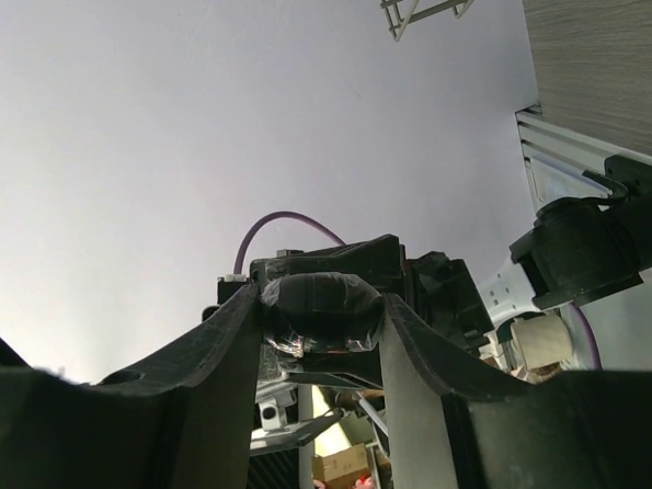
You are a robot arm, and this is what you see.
**Along the viewing direction, how far away is point (545, 281)?
A: 21.9 cm
B: 36.8 cm**
B

**Is point (332, 150) nearer to the point the photo was taken from than point (366, 270)?
A: No
B: Yes**
A

**Between point (545, 281) and point (299, 304), how far is it?
A: 159.5 cm
B: 53.7 cm
C: 92.6 cm
D: 31.2 cm**
D

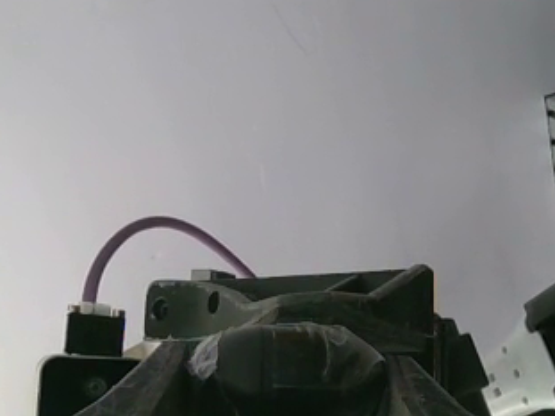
**Along the viewing direction, how far away is point (322, 109)?
A: 29.7 cm
B: 65.1 cm**
B

**Between point (0, 175) and point (359, 49), how far is it?
A: 64.5 cm
B: 34.0 cm**
B

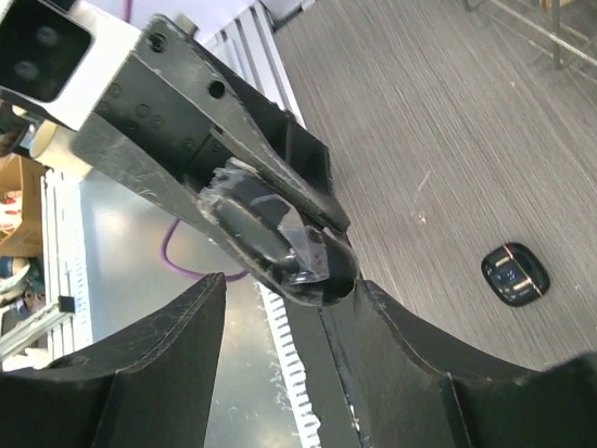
**Along the viewing direction, how far away is point (461, 192)?
A: 28.3 cm
B: 41.9 cm**
B

**Between point (79, 156) and point (335, 259), how far is it?
A: 6.6 cm
B: 12.6 cm**
B

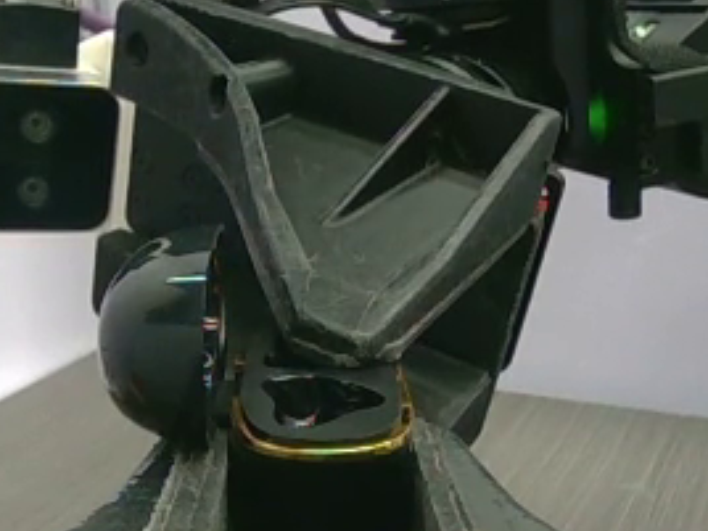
**Along the viewing direction, how far away is point (595, 490)?
A: 148.2 cm
B: 319.6 cm
C: 68.7 cm
D: 31.9 cm**
C

**Between point (180, 54) and point (40, 265), how far is it?
A: 81.1 cm
B: 146.0 cm
C: 472.6 cm
D: 262.7 cm**
A

